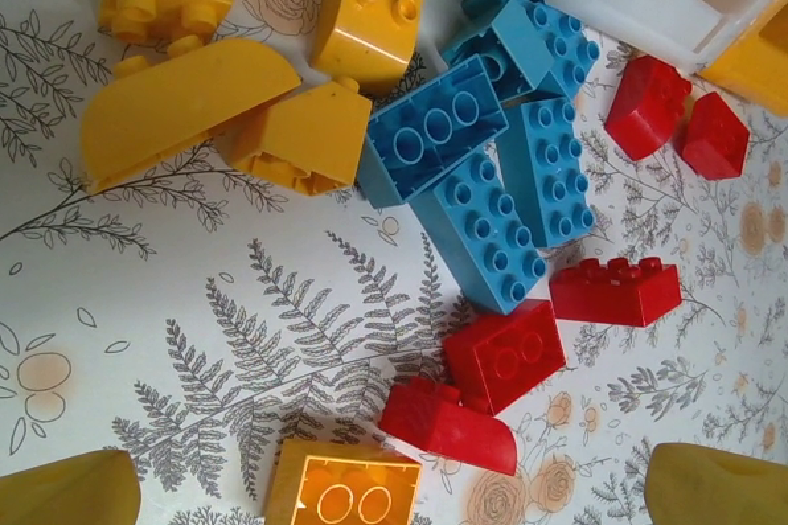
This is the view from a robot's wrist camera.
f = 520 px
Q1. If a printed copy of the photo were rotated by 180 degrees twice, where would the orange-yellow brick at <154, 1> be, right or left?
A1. left

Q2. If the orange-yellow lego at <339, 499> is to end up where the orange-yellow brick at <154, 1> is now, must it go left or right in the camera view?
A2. left

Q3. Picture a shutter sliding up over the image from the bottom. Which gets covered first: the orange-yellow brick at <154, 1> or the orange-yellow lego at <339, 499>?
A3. the orange-yellow lego

